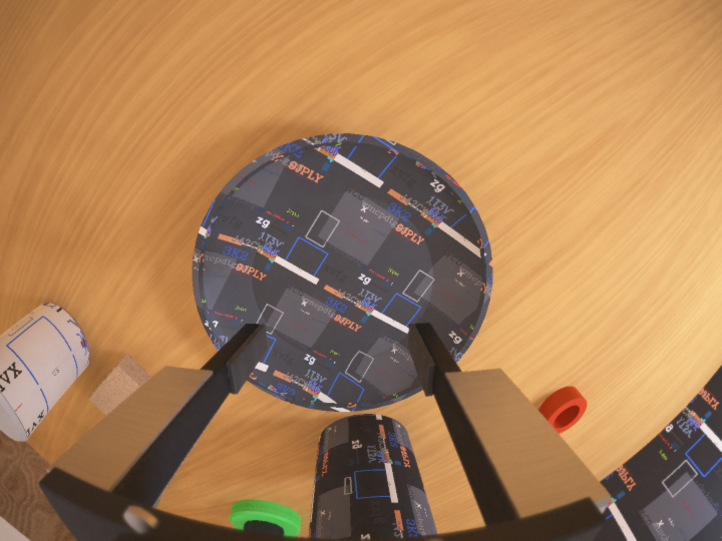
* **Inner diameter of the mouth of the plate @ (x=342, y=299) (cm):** 17.1
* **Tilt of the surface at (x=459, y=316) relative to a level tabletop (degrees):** 34
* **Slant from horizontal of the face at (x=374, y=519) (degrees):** 88
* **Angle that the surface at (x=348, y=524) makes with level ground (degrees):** 88
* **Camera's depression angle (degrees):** 68
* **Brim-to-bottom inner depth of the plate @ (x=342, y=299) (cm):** 1.9
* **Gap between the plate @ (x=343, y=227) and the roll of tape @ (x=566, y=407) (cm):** 14.3
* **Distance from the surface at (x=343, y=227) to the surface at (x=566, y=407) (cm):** 26.3
